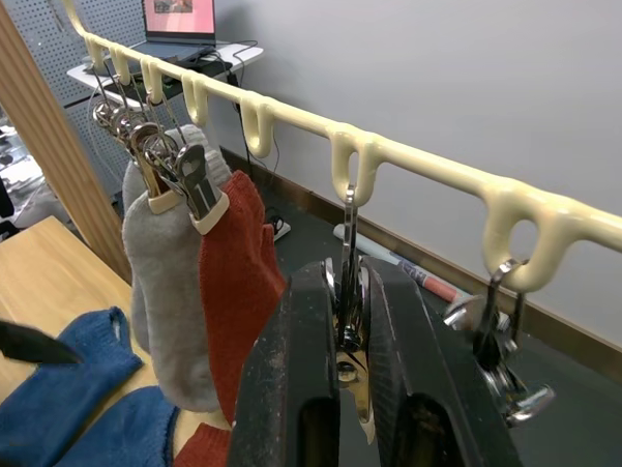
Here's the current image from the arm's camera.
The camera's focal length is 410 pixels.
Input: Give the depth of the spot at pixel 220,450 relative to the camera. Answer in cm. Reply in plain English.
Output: I'd say 28.0cm.
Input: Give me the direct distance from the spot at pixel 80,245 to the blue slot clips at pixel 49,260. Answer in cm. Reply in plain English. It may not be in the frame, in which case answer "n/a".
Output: n/a
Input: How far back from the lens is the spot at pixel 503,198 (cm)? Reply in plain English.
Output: It's 8.4cm away.
